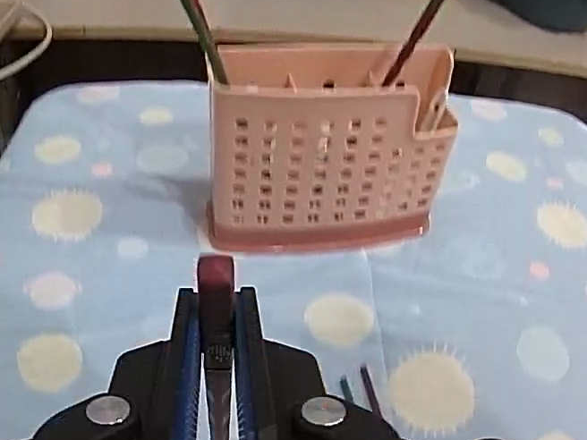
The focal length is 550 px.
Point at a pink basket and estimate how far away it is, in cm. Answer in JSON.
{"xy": [321, 158], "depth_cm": 37.8}
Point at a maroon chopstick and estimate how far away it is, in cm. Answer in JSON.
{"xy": [436, 5], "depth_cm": 34.8}
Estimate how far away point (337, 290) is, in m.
0.395
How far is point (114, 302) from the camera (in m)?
0.383
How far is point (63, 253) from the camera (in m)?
0.419
